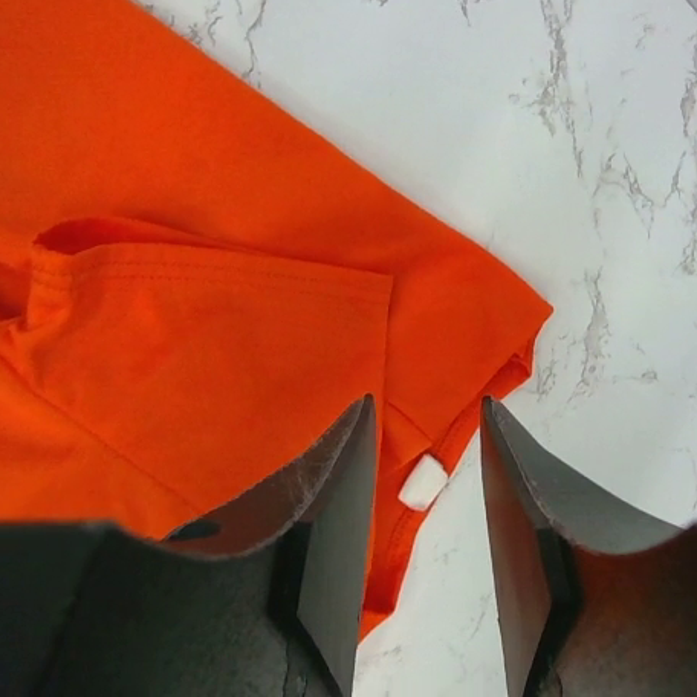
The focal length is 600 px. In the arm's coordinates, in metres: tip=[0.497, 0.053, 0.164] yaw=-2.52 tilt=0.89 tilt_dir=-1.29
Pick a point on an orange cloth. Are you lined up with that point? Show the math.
Orange cloth: pixel (147, 364)
Where the gripper would land if it went straight down: (311, 364)
Gap right in the image ≈ -0.069 m
Gap up in the image ≈ 0.003 m
Image right, in the arm's axes = (cos(yaw), sin(yaw)) = (cos(-2.52), sin(-2.52)) = (-0.813, -0.582)
Image up, in the arm's axes = (-sin(yaw), cos(yaw)) = (0.582, -0.813)
Move = gap right × image right + gap up × image up = -0.069 × (-0.813, -0.582) + 0.003 × (0.582, -0.813) = (0.058, 0.038) m
New position = tip + move = (0.497, 0.053) + (0.058, 0.038) = (0.555, 0.091) m
Distance to move = √(0.058² + 0.038²) = 0.069 m
Lined up (within 0.02 m)? 0.069 ≥ 0.02, so no
